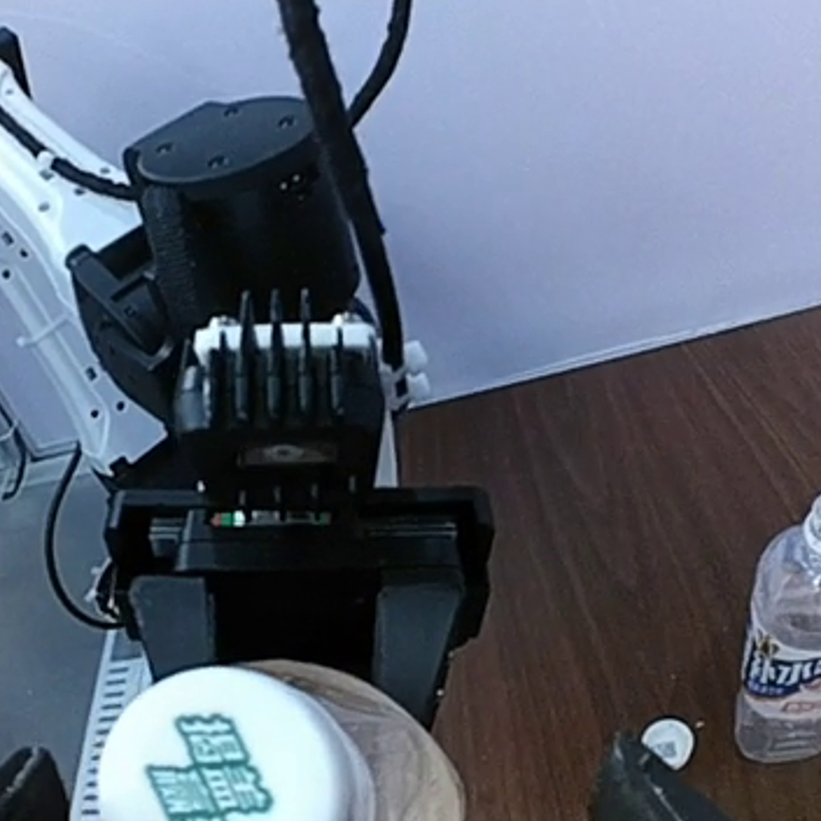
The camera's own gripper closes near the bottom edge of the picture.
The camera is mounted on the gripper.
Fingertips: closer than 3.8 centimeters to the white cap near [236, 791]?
yep
